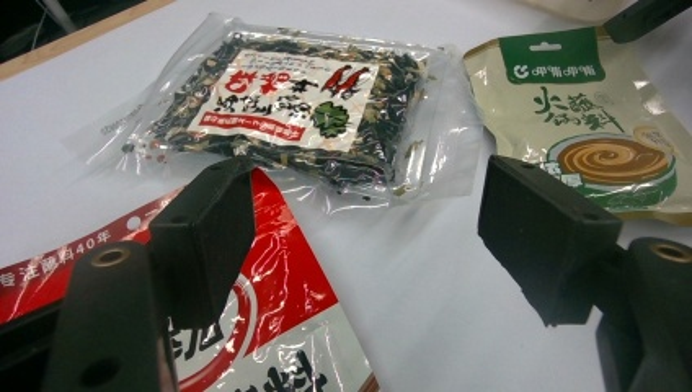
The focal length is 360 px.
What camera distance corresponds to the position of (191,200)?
84 mm

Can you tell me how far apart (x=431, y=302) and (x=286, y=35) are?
0.26m

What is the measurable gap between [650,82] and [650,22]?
5.5 centimetres

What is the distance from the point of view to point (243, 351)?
165 mm

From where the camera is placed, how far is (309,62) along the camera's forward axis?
28.5 centimetres

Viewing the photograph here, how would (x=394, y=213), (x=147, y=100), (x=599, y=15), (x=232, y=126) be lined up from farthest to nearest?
(x=599, y=15) → (x=147, y=100) → (x=232, y=126) → (x=394, y=213)

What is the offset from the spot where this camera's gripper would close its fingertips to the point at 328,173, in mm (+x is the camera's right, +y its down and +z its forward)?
(-15, -9, 108)

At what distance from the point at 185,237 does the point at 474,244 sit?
0.17 metres

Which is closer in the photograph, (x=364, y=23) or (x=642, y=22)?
(x=642, y=22)

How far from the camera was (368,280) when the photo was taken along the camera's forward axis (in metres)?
0.19

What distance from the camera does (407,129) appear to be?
24.2cm

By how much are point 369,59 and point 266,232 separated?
0.17 m

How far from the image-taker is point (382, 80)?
26.9 cm

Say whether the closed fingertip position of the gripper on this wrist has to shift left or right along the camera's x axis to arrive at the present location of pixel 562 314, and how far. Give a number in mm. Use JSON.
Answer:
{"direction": "right", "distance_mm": 44}

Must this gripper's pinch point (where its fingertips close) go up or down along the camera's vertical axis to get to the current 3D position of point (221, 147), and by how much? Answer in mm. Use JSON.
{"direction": "up", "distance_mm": 28}

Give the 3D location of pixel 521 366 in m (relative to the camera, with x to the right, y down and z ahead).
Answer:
(0.083, 0.081, 0.166)

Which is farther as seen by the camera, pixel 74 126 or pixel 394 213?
pixel 74 126

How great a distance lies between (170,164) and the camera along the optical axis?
239mm

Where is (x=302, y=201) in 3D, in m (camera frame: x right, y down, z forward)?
(-0.026, 0.003, 0.216)

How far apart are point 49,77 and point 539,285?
41.3cm

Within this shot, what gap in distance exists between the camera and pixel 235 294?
0.585 ft

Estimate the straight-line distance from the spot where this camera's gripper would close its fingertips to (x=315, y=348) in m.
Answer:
0.10

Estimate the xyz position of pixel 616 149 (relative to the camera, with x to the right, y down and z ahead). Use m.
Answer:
(0.167, -0.029, 0.217)

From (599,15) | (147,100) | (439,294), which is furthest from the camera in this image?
(599,15)

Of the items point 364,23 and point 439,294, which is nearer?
point 439,294

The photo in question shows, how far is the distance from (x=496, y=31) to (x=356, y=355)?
306 millimetres

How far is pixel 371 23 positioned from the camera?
1.117ft
